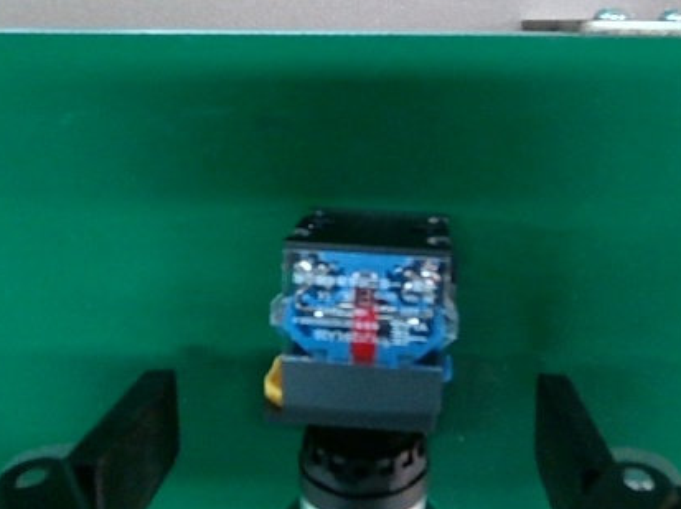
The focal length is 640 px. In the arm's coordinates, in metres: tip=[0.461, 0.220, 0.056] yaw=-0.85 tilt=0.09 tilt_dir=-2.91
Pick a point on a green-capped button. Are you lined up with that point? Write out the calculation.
Green-capped button: pixel (365, 376)
Spot straight below the gripper: (362, 393)
Error right in the image ~ 0.005 m
Error up in the image ~ 0.027 m
Image right, in the arm's axes = (cos(yaw), sin(yaw)) = (cos(-0.85), sin(-0.85)) = (0.660, -0.751)
Image up, in the arm's axes = (-sin(yaw), cos(yaw)) = (0.751, 0.660)
Move = error right * image right + error up * image up = 0.005 * (0.660, -0.751) + 0.027 * (0.751, 0.660) = (0.024, 0.014) m
Target = tip + move = (0.461, 0.220) + (0.024, 0.014) = (0.485, 0.234) m
Distance to move = sqrt(0.024**2 + 0.014**2) = 0.028 m
Lined up (within 0.02 m)? 0.028 >= 0.02, so no
